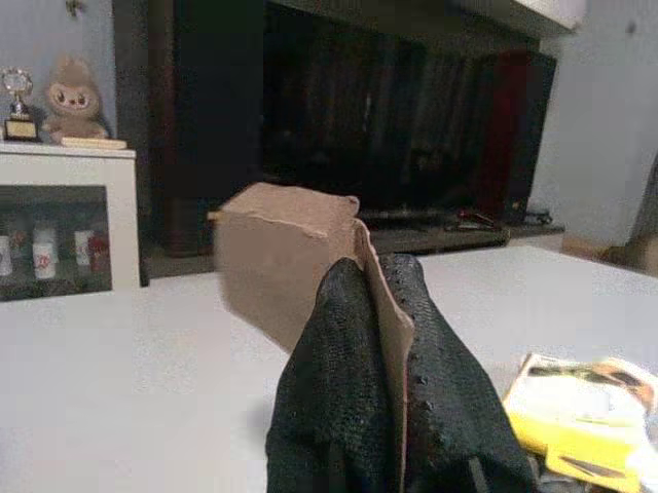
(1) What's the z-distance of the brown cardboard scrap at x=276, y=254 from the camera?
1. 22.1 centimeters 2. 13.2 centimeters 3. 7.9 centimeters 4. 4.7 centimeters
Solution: 2
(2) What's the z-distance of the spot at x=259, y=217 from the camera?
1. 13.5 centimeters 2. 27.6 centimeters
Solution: 1
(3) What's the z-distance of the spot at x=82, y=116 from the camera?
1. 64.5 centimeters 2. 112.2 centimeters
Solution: 2
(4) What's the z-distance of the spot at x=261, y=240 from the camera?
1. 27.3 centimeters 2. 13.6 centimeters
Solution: 2
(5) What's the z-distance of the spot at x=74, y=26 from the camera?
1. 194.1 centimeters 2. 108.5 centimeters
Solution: 2
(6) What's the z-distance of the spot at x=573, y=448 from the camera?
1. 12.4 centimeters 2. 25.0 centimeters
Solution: 2
